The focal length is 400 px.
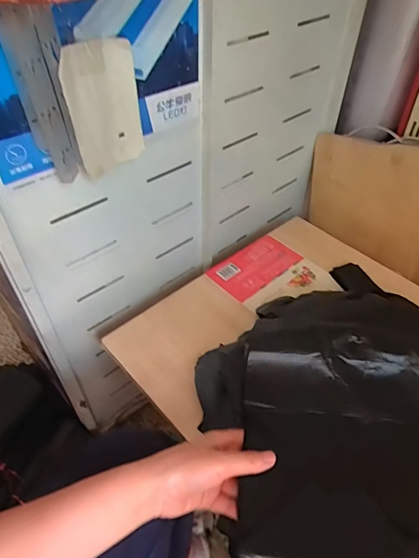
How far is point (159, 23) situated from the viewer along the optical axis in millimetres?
477

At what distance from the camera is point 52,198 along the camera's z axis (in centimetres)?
50.6

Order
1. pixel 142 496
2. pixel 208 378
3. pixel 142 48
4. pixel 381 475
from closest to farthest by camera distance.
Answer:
1. pixel 142 496
2. pixel 381 475
3. pixel 142 48
4. pixel 208 378

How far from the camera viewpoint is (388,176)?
75.1cm

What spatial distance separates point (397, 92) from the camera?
743 millimetres

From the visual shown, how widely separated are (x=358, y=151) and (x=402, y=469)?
595 mm

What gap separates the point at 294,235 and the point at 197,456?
55.4 cm

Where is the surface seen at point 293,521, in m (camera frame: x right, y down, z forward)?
(0.079, 0.228, 0.372)

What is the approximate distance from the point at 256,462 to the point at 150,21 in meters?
0.50

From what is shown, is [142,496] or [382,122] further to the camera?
[382,122]

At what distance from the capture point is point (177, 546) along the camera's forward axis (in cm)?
46.4

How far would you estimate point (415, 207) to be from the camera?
745 mm

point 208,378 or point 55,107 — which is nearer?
point 55,107

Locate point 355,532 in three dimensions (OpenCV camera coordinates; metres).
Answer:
(0.136, 0.235, 0.368)

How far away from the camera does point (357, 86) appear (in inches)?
30.89

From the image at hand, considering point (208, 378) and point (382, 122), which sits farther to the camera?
point (382, 122)

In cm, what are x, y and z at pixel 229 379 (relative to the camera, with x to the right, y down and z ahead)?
(2.7, 13.2, 51.7)

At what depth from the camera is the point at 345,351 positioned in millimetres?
520

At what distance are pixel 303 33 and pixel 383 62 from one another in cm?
19.6

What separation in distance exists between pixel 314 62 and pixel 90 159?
46.9cm

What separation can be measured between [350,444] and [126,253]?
430mm

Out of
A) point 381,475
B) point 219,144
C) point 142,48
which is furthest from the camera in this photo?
point 219,144

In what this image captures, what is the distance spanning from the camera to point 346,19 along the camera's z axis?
0.70m
